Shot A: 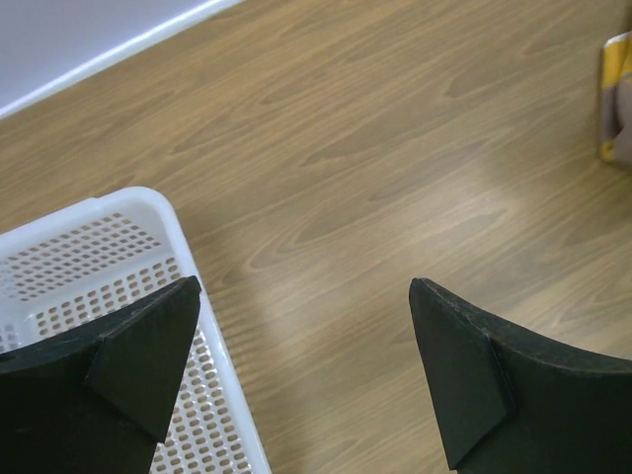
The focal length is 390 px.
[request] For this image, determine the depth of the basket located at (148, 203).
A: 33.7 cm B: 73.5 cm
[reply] A
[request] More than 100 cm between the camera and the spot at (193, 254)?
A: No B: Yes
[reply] A
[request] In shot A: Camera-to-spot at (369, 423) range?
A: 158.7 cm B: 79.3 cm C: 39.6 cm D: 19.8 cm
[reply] C
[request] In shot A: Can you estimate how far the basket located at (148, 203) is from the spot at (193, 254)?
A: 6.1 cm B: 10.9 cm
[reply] B
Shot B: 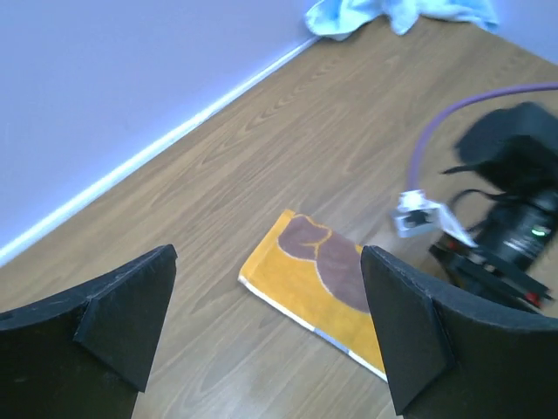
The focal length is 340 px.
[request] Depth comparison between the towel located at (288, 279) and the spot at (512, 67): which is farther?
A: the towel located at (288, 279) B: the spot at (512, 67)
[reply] B
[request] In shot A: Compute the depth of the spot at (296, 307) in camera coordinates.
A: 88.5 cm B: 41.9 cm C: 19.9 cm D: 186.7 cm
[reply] B
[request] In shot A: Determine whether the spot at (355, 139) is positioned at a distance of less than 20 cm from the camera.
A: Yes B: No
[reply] B
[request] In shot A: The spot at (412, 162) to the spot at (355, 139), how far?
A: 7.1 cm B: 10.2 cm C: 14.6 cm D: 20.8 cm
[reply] A
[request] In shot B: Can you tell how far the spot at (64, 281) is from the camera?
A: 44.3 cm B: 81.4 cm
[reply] A
